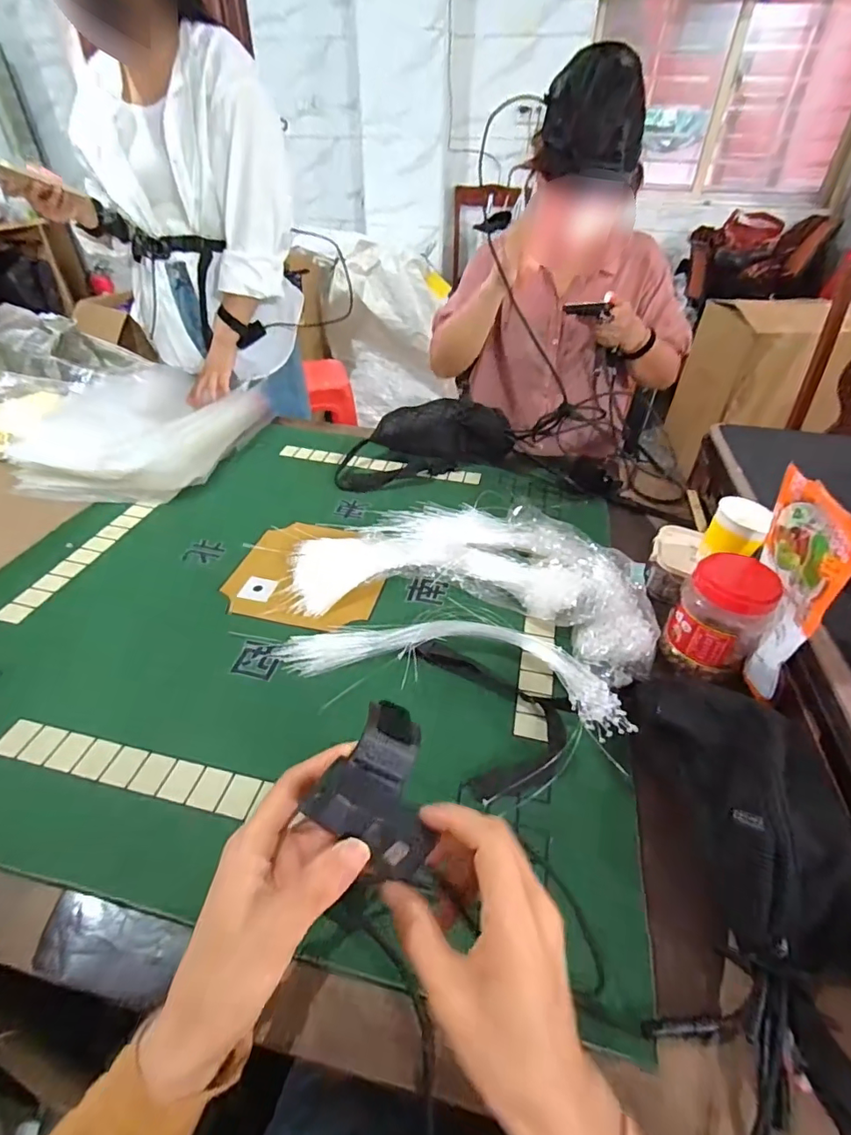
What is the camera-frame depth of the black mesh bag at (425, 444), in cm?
99.2
